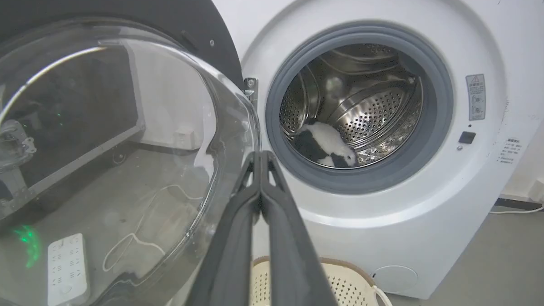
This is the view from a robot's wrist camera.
Tell me the distance from the camera to the steel drum at (x=364, y=113). Roughly is fine. Tell me briefly.
About 75 centimeters from the camera.
Which one's nearer, the black-and-white plush toy at (x=323, y=143) or the white washing machine at (x=382, y=240)? Answer in a sentence.
The white washing machine is the nearer one.
Would you say point (x=229, y=65) or the cream perforated basket at (x=351, y=286) is farther from the camera? Answer in a sentence.
My answer is the cream perforated basket at (x=351, y=286).
